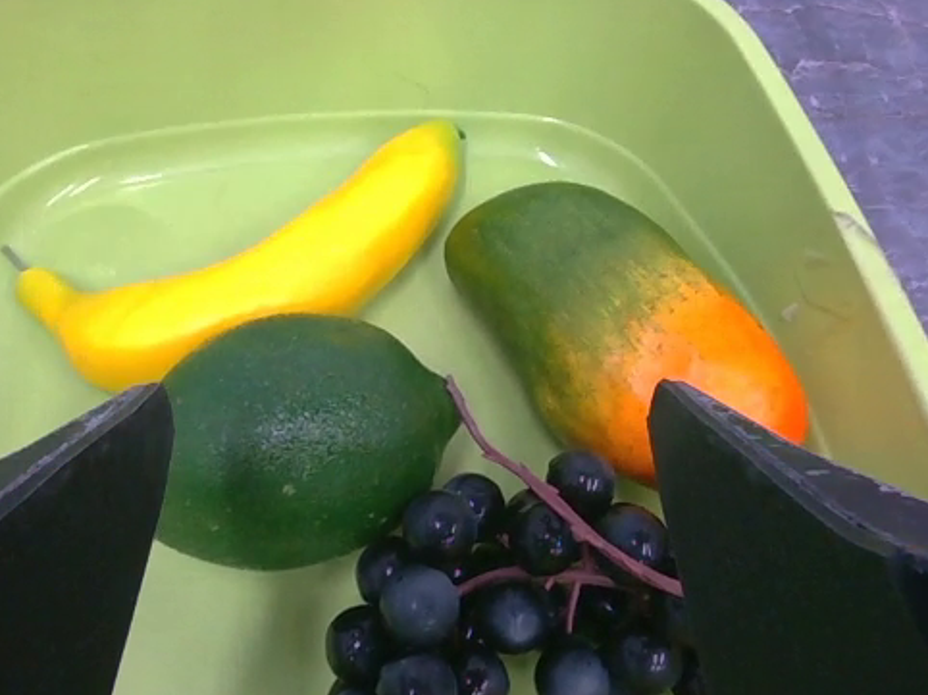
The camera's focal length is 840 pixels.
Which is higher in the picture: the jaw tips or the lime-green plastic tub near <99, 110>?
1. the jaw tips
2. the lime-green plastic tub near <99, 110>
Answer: 2
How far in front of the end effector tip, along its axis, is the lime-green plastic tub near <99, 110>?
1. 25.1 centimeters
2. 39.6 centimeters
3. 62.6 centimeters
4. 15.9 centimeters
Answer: 4
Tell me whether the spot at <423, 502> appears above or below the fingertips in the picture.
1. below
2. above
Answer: 1
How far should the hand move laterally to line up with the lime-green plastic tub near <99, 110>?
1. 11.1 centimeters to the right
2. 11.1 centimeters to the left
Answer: 2
